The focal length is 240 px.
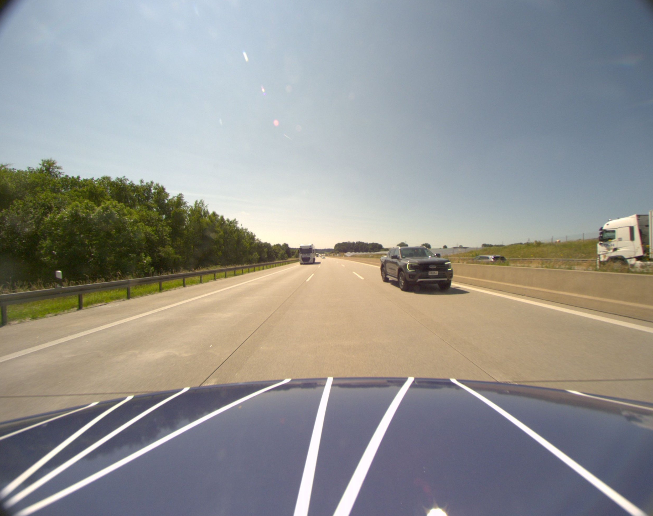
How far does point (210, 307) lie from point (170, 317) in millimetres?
1402

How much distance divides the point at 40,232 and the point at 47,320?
16.4m

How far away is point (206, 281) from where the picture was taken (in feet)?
58.2

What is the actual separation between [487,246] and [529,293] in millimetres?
50422

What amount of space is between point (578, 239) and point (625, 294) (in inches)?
1649

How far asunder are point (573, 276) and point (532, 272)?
1067mm

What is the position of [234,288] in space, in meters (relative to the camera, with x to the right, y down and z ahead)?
(-5.34, 1.75, 13.93)

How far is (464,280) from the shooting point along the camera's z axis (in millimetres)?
11107

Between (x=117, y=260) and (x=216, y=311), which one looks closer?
(x=216, y=311)

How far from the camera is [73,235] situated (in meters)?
15.7

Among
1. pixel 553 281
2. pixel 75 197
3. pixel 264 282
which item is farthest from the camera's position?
pixel 75 197

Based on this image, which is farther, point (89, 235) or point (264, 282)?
point (89, 235)

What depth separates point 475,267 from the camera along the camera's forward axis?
36.0ft

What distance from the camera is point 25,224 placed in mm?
18740

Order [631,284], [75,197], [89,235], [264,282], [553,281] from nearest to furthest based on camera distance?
[631,284] → [553,281] → [264,282] → [89,235] → [75,197]

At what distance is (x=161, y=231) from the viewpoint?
29.6 m

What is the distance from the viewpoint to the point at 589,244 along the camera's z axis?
29897mm

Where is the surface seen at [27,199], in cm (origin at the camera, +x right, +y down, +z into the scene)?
(-2170, -421, 1775)

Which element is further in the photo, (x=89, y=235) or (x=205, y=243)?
(x=205, y=243)

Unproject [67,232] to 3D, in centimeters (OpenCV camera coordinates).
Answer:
(-1684, -169, 1587)

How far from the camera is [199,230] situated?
135 ft

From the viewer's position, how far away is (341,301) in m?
8.65

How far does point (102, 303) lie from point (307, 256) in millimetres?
35623
